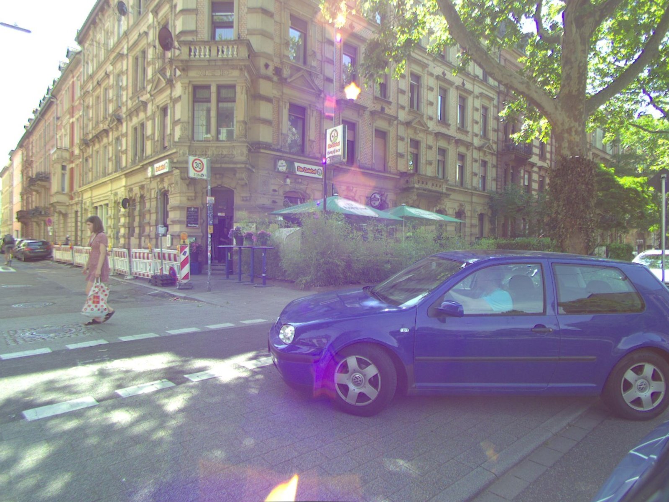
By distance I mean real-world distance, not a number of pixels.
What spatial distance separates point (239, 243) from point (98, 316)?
24.4 feet

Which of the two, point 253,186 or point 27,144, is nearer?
point 253,186

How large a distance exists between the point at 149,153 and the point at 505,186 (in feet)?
85.7

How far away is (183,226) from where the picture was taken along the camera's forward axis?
56.3 feet

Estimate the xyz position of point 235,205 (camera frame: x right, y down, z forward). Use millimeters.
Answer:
(-4119, -1825, 16979)

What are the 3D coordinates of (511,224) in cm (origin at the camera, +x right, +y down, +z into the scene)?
(1287, -184, 3109)

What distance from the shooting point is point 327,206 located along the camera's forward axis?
47.0 feet

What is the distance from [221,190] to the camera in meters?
17.5

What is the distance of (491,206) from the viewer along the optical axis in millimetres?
31244

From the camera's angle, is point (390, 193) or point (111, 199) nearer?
point (390, 193)

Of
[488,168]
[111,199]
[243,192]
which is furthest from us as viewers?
[488,168]

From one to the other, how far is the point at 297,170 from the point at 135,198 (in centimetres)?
977

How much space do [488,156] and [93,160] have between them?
28321 mm

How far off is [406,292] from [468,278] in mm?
665

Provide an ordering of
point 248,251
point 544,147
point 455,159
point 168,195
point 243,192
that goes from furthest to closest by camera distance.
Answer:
point 544,147 > point 455,159 > point 168,195 > point 243,192 > point 248,251

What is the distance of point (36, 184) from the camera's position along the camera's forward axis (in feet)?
142

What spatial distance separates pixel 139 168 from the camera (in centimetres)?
2102

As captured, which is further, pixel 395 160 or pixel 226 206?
pixel 395 160

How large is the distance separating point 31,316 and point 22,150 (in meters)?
66.7

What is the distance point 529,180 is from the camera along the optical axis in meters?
36.3

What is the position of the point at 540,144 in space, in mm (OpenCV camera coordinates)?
(17955, -8978, 37293)

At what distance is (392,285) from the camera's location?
444 centimetres

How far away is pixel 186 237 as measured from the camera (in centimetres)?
1703
